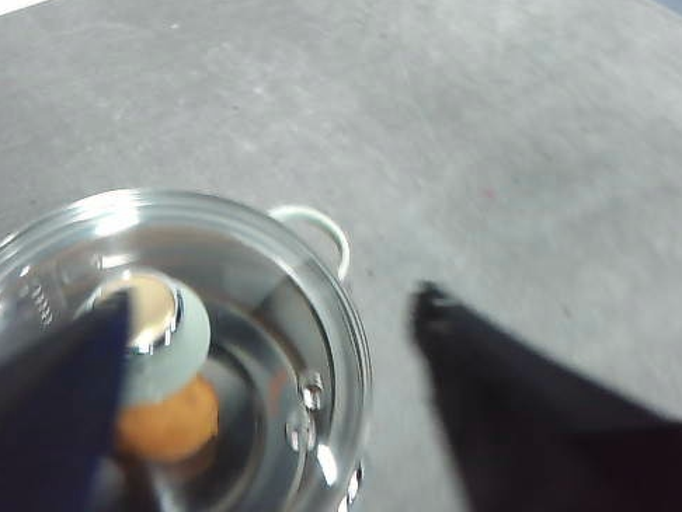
gripper-frame in-plane gripper move to the lid seen at (237, 307) - 2.4 cm left, 16.0 cm down.
gripper-frame in-plane gripper move to the orange-brown potato - 6.0 cm left, 18.4 cm down.
forward distance from fingertips along the tool axis to the orange-brown potato - 16.6 cm.
